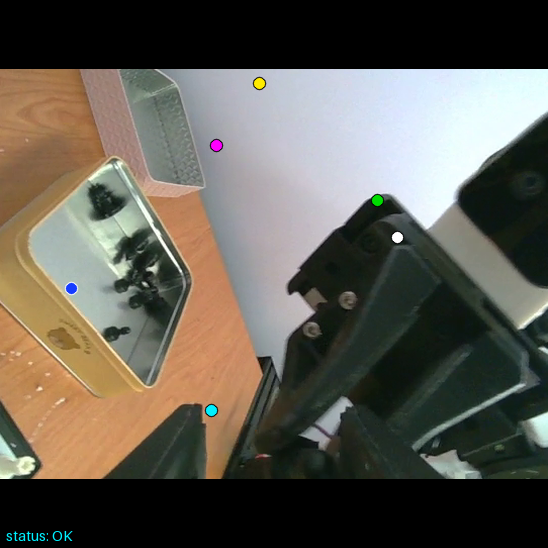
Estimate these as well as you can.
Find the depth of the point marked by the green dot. 6.1in
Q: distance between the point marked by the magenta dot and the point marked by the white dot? 27.1in
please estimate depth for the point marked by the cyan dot 23.0in
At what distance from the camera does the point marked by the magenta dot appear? 30.2in
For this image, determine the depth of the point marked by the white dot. 5.5in
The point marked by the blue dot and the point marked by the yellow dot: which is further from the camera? the point marked by the yellow dot
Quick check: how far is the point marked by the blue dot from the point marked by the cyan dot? 11.7in
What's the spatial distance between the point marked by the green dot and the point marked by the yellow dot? 25.8in
